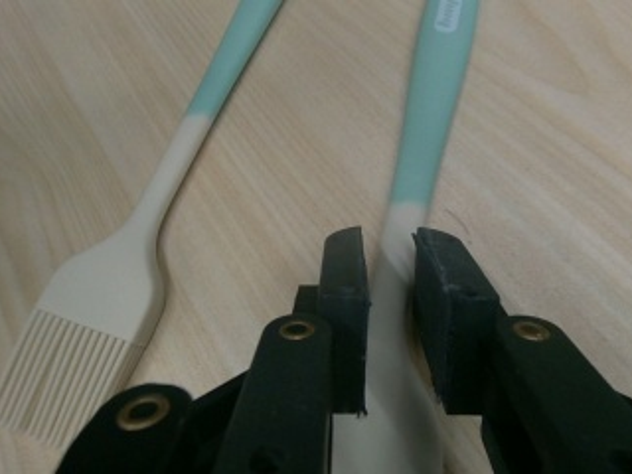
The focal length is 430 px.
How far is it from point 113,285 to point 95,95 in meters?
0.075

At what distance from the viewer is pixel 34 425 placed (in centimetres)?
11.5

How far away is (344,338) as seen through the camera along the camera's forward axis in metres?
0.071

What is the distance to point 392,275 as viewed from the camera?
9.4cm

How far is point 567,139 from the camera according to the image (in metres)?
0.119

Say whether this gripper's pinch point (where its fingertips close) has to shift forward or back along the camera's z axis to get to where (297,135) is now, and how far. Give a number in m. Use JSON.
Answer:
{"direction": "forward", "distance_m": 0.024}

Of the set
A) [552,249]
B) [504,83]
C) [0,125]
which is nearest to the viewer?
[552,249]

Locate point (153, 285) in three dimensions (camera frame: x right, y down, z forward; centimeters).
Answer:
(-4.3, 1.3, 11.8)

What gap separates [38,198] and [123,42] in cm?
6.4

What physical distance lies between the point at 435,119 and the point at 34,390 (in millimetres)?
129

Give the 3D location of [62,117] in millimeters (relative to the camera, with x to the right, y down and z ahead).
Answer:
(-86, -41, 153)

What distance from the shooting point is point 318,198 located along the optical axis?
126 mm

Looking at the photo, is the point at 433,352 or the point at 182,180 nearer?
the point at 433,352

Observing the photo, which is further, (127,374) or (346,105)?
(346,105)

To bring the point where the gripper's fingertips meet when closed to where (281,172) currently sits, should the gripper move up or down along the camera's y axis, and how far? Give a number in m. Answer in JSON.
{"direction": "up", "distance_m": 0.026}

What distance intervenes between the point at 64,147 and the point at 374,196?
0.341ft

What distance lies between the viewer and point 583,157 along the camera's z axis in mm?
116

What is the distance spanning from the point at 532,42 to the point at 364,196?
3.03 inches

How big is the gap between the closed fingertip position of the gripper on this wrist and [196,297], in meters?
0.053

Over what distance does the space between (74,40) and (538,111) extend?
0.166 m

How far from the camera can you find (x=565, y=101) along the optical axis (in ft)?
0.405

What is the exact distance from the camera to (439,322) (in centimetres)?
7.2

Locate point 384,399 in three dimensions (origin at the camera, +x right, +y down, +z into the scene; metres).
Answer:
(0.014, 0.034, 0.089)

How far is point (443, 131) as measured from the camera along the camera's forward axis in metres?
0.122

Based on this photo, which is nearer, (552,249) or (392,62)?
(552,249)

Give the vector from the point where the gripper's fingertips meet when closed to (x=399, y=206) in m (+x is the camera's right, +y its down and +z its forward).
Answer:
(0.005, -0.015, 0.005)

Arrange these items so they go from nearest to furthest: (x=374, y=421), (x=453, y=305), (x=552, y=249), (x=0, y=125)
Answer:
(x=453, y=305) → (x=374, y=421) → (x=552, y=249) → (x=0, y=125)
